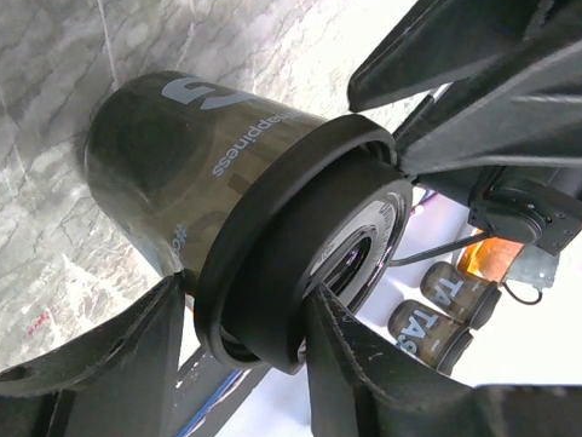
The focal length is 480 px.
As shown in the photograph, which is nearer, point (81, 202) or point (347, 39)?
point (81, 202)

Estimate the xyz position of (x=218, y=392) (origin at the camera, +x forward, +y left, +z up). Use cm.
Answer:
(37.1, 5.8, -13.9)

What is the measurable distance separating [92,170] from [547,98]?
0.152m

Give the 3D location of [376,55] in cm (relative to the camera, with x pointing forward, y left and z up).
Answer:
(15.3, -2.7, 5.2)

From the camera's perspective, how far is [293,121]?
0.138m

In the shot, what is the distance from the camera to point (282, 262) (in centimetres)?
12.3

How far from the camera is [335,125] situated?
131 millimetres

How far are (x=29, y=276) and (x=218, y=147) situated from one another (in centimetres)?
10.7

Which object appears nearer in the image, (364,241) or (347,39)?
(364,241)

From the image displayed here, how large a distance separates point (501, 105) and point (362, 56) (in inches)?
7.01

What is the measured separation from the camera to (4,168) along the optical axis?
0.512ft

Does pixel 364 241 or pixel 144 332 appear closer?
pixel 144 332

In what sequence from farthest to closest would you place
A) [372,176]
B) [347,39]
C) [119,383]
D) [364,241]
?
[347,39] → [364,241] → [372,176] → [119,383]

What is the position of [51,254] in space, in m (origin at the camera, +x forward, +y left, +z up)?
(0.188, 0.099, -0.015)

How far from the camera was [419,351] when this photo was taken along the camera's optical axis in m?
0.689

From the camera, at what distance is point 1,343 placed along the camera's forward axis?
0.189m

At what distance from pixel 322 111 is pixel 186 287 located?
187mm

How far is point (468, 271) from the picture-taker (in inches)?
30.11

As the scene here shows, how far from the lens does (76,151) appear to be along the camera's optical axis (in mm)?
175

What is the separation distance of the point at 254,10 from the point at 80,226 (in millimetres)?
121

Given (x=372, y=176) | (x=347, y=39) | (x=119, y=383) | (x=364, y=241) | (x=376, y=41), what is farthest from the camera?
(x=376, y=41)

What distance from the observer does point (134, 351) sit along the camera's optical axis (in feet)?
0.288

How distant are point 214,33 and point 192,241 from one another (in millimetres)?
109
